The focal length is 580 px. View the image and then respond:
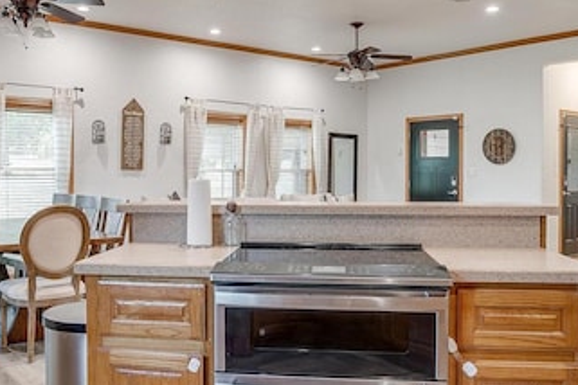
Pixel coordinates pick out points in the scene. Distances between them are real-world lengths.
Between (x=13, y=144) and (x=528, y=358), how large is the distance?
5.75m

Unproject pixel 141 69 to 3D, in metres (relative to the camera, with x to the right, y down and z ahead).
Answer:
(-1.82, -1.51, 7.02)

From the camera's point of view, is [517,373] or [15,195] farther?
[15,195]

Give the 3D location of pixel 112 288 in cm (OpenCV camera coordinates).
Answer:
(-63, 34, 204)

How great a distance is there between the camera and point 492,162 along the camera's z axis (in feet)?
27.1

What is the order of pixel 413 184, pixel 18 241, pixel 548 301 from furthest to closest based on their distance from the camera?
pixel 413 184 > pixel 18 241 > pixel 548 301

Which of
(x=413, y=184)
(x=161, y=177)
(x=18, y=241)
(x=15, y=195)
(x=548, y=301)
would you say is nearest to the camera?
(x=548, y=301)

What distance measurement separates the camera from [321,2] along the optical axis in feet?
19.4

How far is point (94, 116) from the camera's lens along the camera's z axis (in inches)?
262

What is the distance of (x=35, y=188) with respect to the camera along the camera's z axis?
6304mm

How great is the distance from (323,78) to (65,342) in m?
7.33

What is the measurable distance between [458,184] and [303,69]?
9.31 ft

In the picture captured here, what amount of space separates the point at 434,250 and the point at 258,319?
0.82m

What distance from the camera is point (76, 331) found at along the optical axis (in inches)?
88.7

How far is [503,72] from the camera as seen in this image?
26.5ft

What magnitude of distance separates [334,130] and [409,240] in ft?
22.7

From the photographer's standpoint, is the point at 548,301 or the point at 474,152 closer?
the point at 548,301

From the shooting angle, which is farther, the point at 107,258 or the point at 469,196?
the point at 469,196

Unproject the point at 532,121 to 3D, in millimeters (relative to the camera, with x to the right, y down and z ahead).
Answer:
(3150, -933, 7810)

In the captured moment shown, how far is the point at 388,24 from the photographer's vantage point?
22.6 ft

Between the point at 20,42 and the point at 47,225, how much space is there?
10.5 feet

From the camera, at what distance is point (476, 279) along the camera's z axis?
1.92 meters

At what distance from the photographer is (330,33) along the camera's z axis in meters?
7.26
